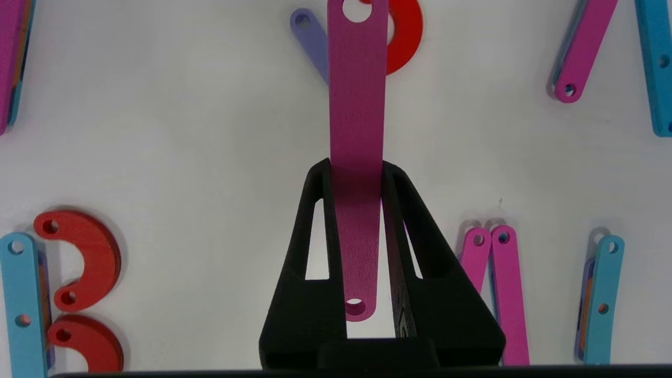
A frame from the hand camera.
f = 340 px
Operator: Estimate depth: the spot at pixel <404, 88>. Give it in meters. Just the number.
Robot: 0.244
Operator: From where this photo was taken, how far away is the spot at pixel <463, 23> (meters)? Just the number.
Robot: 0.242
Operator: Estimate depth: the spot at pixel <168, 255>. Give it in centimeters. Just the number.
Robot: 24.1
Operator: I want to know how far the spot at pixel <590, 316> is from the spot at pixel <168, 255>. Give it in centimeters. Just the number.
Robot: 32.8
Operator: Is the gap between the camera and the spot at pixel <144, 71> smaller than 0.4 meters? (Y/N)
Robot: Y
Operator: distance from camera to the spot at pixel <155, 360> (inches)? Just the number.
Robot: 9.8
